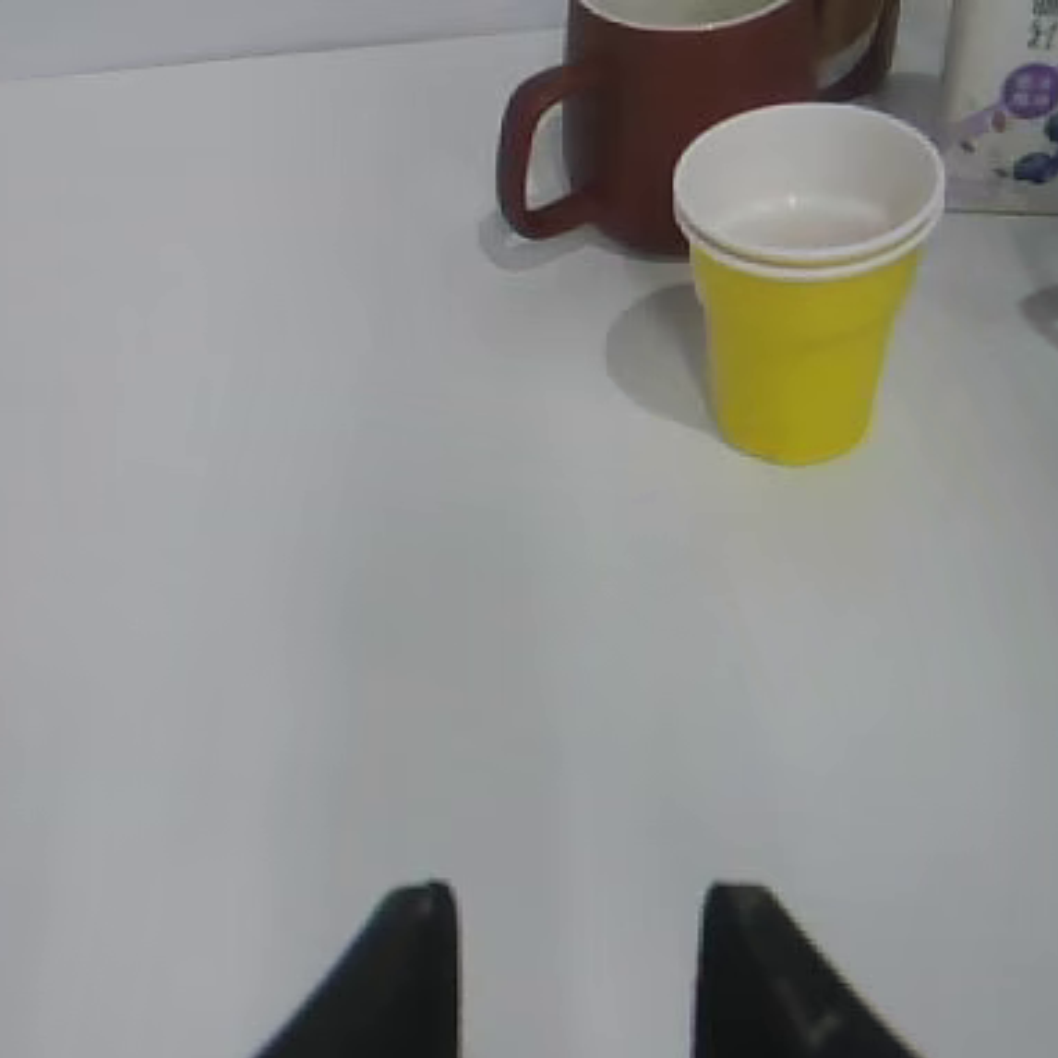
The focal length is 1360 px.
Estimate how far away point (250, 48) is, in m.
0.612
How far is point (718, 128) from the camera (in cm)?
37.7
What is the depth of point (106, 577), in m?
0.399
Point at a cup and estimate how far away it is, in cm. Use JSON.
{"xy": [810, 278], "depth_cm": 34.9}
